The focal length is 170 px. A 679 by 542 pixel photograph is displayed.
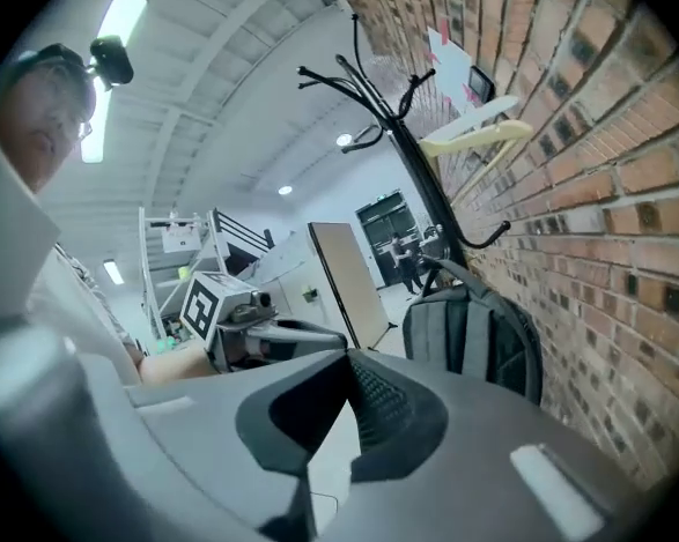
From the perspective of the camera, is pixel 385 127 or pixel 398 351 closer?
pixel 385 127

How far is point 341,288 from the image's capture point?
214.4cm

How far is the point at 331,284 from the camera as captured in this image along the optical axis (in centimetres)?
206.6

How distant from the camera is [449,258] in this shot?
1.029ft

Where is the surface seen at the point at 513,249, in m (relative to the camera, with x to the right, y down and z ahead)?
(0.781, -0.096, 0.576)

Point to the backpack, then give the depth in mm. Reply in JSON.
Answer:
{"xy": [473, 332], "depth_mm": 227}

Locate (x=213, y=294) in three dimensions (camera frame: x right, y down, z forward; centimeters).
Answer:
(-13.3, 2.5, 16.4)

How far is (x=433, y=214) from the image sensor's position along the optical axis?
0.326 meters

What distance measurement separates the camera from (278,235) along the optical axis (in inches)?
222.87

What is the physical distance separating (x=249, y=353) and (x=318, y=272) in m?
1.939

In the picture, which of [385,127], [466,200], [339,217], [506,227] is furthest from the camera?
[339,217]

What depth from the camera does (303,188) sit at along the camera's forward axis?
20.574 ft

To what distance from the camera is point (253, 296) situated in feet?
0.721

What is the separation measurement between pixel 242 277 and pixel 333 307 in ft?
6.922

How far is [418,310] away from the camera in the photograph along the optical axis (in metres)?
0.315

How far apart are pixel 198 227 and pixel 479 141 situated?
5.749 feet

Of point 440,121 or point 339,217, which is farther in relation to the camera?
point 339,217

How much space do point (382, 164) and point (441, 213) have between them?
5.811 metres
